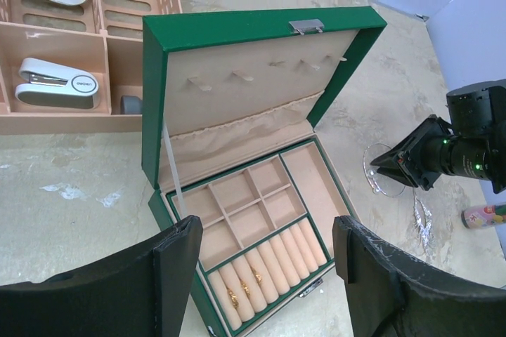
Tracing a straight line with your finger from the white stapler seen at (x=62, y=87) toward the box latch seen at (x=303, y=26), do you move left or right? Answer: Right.
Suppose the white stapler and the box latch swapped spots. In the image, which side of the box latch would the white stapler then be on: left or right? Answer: Right.
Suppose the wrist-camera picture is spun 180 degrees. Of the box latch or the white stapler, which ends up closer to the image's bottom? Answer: The box latch.
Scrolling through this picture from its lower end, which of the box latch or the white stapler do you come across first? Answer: The white stapler.
